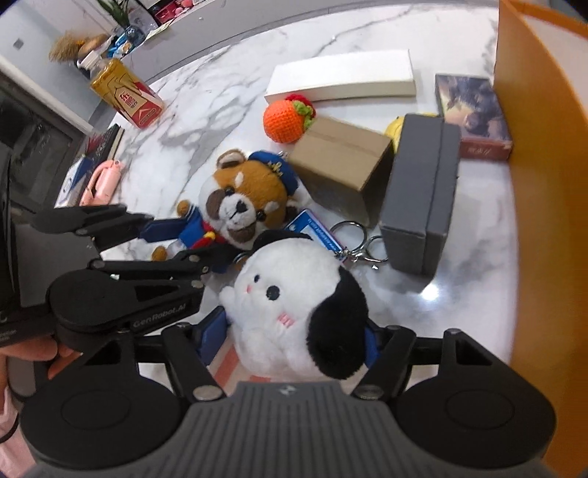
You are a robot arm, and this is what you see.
The camera's distance to the point at x=81, y=116 comes out to 193 centimeters.
The camera's distance to the white puppy plush near x=294, y=305 comes out to 10 centimeters.
The camera's distance to the point at x=135, y=114 comes out to 37 centimeters.
The camera's distance to the point at x=307, y=148 comes out to 17 centimeters.
